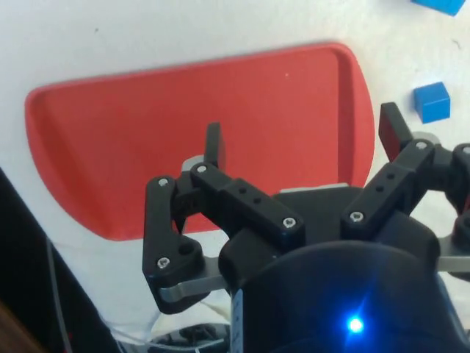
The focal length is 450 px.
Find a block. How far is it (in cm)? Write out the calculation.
Location: (431, 98)
Opposite edges: (427, 85), (437, 120)
Size in pixels = √((437 − 427)² + (120 − 85)²) = 36 px
Actual size ≈ 3.9 cm
Distance from the camera = focal length × actual size ÷ size in pixels = 450 × 3.9 ÷ 36 = 48.8 cm
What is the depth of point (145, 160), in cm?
56.0
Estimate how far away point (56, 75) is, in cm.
47.6
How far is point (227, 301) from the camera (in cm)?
77.0
